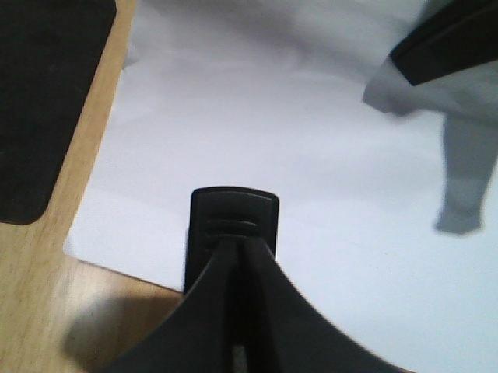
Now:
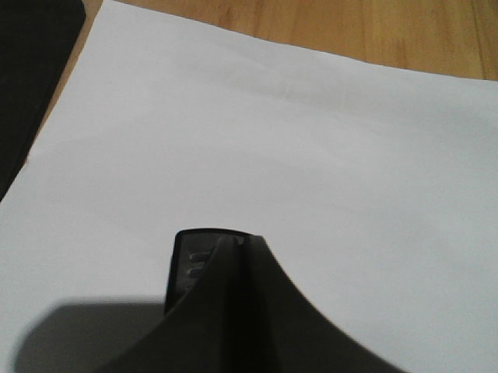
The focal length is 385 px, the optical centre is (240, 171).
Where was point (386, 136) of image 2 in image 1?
[383, 109]
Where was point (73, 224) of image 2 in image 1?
[115, 187]
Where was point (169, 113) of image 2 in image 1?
[191, 93]
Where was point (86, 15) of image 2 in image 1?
[117, 9]
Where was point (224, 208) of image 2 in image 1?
[241, 174]
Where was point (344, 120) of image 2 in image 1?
[346, 96]
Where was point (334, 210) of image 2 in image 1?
[336, 174]
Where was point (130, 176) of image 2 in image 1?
[160, 148]
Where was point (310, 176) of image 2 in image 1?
[315, 146]
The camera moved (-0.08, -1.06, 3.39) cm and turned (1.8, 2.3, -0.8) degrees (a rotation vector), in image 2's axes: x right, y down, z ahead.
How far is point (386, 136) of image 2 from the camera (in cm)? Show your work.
Match in image 1: (383, 109)
Lens distortion: small
Without the rotation = (383, 109) rotated by (-1.8, -2.3, 0.8) degrees = (366, 124)
Shift in x = 366 − 386 = -20 px
Pixels from centre = 366 − 240 = 126 px
Depth = (focal length × move right − pixels from centre × move ahead) / shift = (385 × (-0.08) − 126 × 3.39) / (-20) = (-30.8 − 427.14) / (-20) = -457.94 / (-20) = 22.9 cm
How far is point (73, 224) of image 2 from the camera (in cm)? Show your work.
Match in image 1: (115, 187)
Lens distortion: small
Without the rotation = (115, 187) rotated by (-1.8, -2.3, 0.8) degrees = (97, 198)
Shift in y = 198 − 224 = -26 px
Pixels from centre = 198 − 171 = 27 px
Depth = (focal length × move down − pixels from centre × move ahead) / shift = (385 × (-1.06) − 27 × 3.39) / (-26) = (-408.1 − 91.53) / (-26) = -499.63 / (-26) = 19.2 cm
